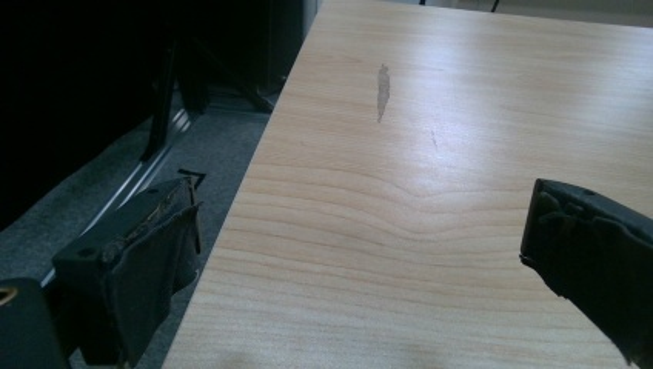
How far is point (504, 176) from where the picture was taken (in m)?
0.19

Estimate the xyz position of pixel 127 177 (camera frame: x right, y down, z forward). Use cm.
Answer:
(-58.1, -2.1, 96.8)

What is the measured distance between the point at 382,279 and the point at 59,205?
1040mm

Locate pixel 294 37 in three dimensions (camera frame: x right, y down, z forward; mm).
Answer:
(-101, -468, 1060)

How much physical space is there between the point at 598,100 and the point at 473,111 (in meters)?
0.12

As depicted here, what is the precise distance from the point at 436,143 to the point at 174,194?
16.9 cm

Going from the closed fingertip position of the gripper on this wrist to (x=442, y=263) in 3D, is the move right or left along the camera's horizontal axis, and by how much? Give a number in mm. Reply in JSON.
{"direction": "right", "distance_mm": 40}

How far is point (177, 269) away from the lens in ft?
0.26

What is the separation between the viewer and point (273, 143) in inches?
7.70

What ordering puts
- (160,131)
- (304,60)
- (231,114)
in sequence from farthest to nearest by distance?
(231,114)
(160,131)
(304,60)

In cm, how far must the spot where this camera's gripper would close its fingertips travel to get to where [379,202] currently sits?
6.0

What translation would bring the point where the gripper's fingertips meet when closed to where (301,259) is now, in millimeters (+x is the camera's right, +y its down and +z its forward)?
(-21, 29, 29)

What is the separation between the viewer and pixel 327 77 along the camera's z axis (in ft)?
0.85

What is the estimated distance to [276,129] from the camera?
205 millimetres

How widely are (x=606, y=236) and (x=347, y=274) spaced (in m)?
0.09

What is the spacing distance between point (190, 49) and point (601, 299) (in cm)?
113.6

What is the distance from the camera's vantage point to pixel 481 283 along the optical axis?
139 millimetres

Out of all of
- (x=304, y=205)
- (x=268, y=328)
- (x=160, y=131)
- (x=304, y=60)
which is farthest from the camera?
(x=160, y=131)

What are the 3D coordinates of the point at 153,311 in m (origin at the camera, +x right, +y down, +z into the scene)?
(-0.037, 0.027, 0.070)

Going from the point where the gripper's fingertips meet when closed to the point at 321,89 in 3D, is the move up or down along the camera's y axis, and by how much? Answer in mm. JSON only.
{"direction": "up", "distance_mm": 72}

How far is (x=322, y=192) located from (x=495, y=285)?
0.287 feet

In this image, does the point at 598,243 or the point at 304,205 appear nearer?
the point at 598,243

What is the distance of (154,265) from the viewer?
7.0 cm

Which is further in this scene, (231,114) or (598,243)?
(231,114)

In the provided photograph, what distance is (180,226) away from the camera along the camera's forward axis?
79 millimetres

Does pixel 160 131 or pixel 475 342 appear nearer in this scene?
pixel 475 342

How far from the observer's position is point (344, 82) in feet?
0.84
